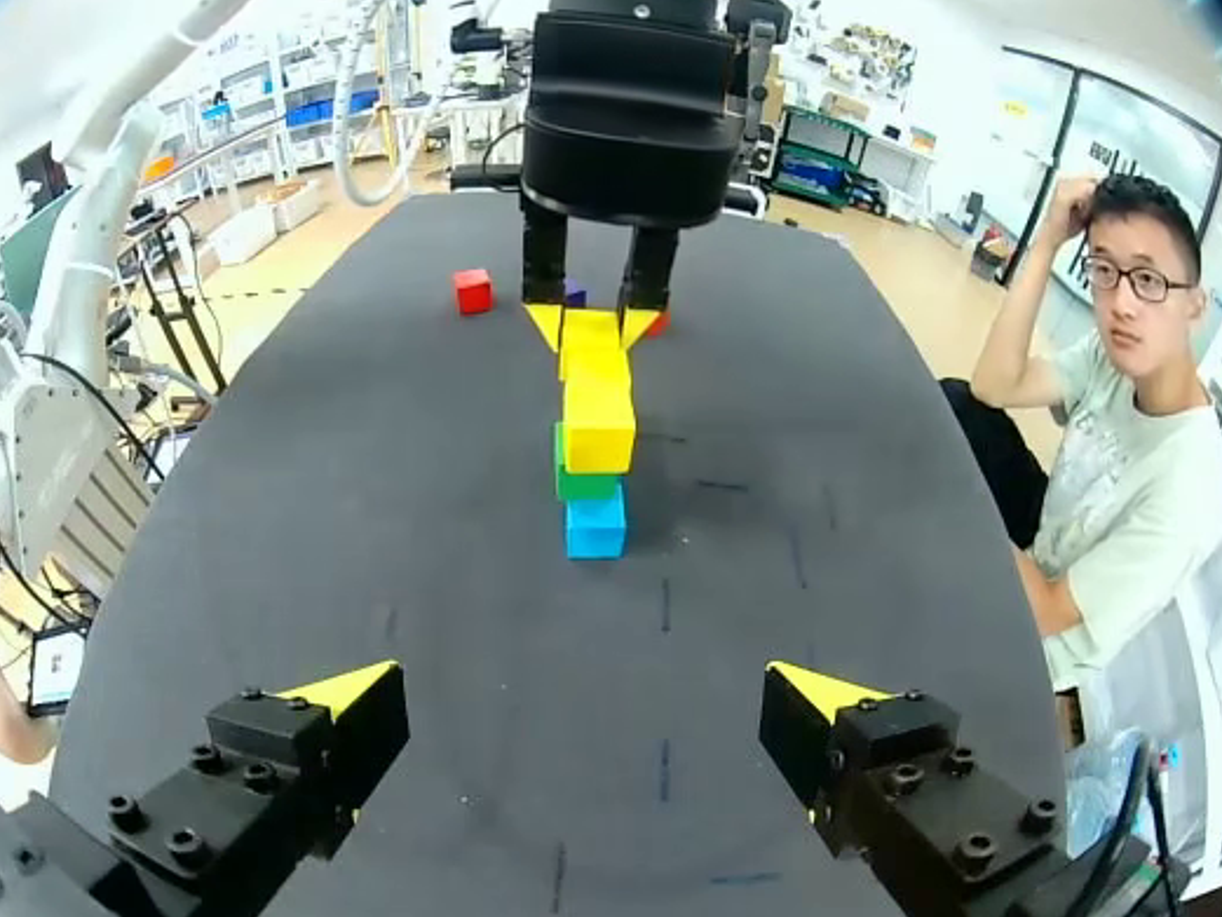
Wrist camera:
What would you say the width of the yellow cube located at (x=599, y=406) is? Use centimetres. 3.0 centimetres
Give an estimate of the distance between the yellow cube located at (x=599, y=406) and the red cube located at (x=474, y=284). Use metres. 0.259 metres
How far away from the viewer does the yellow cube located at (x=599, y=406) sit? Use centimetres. 22.0 centimetres
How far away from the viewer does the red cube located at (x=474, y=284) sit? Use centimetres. 40.1 centimetres
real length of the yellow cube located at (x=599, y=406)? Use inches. 1.7 inches
